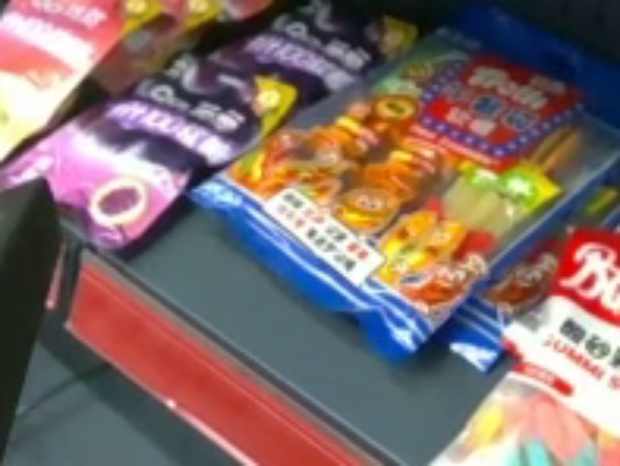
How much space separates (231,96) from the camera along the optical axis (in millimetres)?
645

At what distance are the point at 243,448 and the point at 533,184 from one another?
19.8 centimetres

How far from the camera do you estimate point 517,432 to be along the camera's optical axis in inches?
17.25

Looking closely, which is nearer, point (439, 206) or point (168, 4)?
point (439, 206)

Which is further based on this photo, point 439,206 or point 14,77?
point 14,77

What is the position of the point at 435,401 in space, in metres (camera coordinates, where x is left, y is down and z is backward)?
(-0.060, 0.078, -0.477)

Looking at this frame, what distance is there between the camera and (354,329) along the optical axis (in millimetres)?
513

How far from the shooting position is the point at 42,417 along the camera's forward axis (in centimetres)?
98.4

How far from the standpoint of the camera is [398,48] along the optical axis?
659 millimetres

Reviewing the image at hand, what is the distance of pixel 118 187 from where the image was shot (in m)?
0.583

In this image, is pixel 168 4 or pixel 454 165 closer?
pixel 454 165

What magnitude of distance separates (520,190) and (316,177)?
106 mm

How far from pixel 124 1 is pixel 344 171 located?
230 millimetres

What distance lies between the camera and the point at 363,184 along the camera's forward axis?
54.1 centimetres

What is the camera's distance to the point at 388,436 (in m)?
0.469

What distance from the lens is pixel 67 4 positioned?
0.693 metres

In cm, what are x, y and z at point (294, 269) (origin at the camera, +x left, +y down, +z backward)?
(0.6, 1.8, -51.5)

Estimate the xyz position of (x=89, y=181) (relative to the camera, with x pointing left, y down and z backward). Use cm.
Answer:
(12.0, -2.9, -59.0)

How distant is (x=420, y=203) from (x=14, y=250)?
16.65 inches

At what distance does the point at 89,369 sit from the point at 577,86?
59.0 centimetres

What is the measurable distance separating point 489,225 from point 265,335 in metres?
0.123
